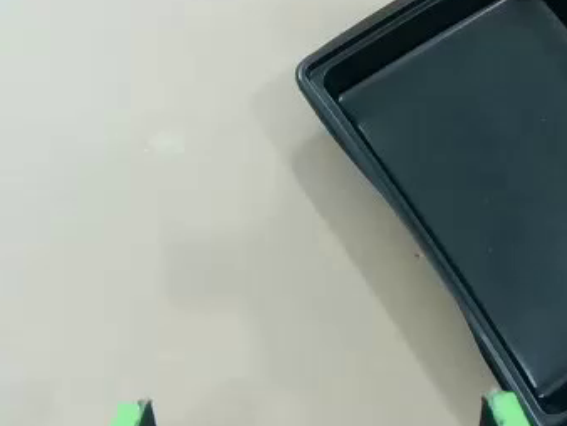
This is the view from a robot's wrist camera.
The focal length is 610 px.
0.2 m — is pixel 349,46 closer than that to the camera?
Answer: no
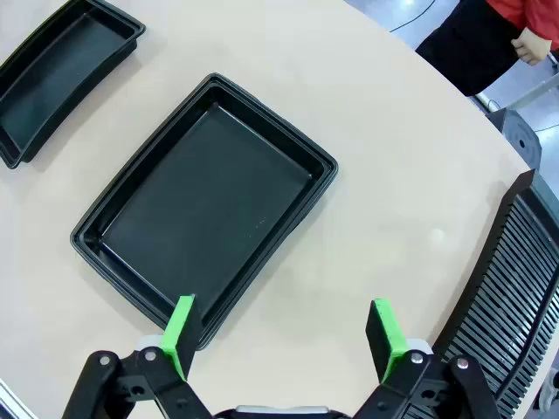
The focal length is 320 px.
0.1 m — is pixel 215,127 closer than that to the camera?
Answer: no
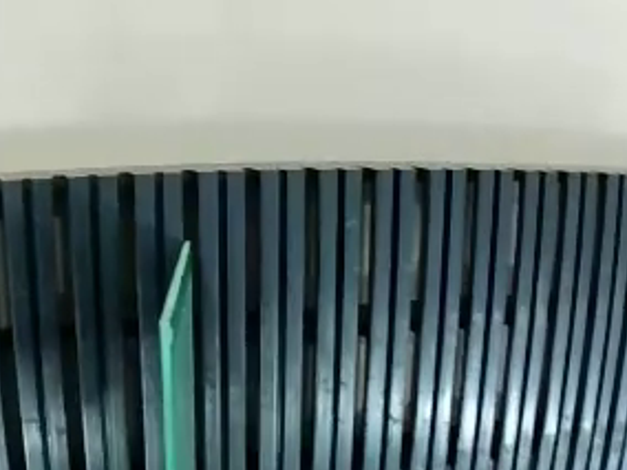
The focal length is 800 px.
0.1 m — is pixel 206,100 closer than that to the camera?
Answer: no
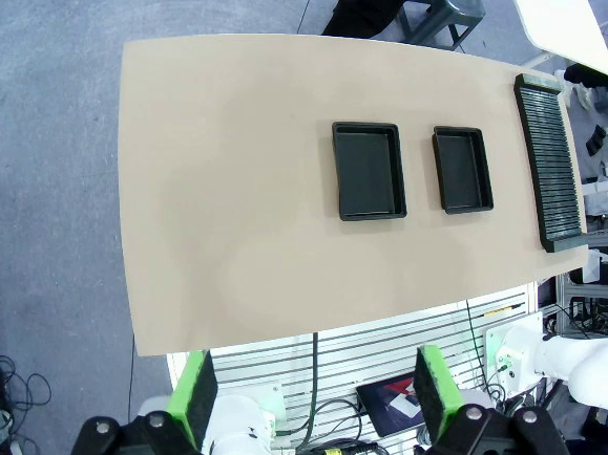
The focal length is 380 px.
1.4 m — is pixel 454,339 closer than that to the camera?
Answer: yes
